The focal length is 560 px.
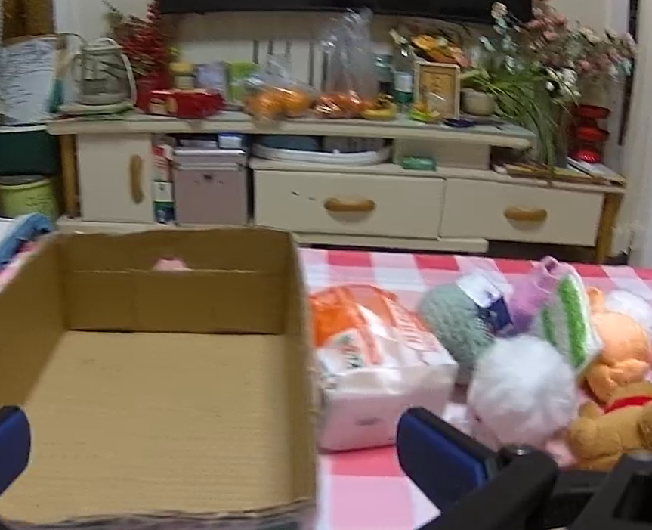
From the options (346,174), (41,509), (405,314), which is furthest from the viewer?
(346,174)

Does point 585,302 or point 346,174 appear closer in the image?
point 585,302

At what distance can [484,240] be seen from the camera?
165.0 cm

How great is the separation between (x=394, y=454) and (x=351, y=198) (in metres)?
1.255

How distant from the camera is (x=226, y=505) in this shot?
1.055 ft

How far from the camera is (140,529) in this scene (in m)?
0.189

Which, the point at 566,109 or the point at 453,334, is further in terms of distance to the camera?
the point at 566,109

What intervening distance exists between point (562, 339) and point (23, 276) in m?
0.428

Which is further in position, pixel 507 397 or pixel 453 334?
pixel 453 334

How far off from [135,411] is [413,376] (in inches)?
8.12

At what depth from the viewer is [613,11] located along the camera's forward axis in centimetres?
164.0

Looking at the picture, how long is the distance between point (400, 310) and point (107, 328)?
0.267 m

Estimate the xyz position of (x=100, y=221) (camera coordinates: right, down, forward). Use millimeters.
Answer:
(-693, -139, 1635)

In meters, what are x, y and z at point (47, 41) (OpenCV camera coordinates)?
(-0.908, -0.773, 1.621)

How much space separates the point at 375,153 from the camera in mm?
1605

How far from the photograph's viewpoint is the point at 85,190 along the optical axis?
1.596m

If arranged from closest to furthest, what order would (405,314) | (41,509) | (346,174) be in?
(41,509) < (405,314) < (346,174)

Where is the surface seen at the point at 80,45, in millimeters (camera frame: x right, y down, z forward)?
(-722, -682, 1504)

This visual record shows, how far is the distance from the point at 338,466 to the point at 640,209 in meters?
1.595

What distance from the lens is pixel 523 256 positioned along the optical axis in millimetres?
1753

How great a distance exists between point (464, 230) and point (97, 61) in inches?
47.62

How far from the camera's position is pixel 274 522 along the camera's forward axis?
199 millimetres

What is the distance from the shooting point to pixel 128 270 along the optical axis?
18.75 inches
